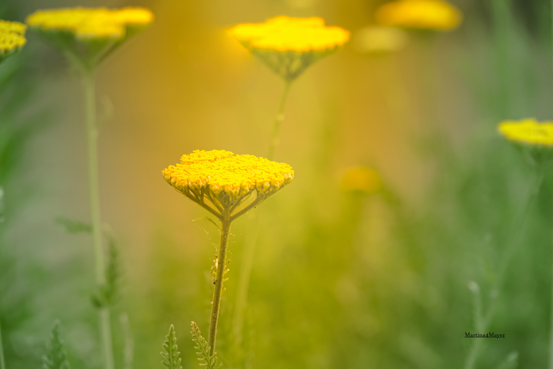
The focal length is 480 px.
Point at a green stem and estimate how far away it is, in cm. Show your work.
Location: (218, 281)
Opposite edges: (211, 354), (227, 213)
Size in the image = sqrt((227 - 211)^2 + (354 - 213)^2) = 142 px
Real size: about 7.3 cm
Depth = focal length * real size / size in the image = 480 * 7.3 / 142 = 24.7 cm
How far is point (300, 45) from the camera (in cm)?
32.9
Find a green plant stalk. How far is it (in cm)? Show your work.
Location: (256, 222)
Opposite edges: (237, 342), (287, 81)
Size in the image = sqrt((287 - 237)^2 + (342 - 81)^2) = 266 px
Real size: about 20.9 cm
Depth = focal length * real size / size in the image = 480 * 20.9 / 266 = 37.7 cm
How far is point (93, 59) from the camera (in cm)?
36.8
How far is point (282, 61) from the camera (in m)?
0.35
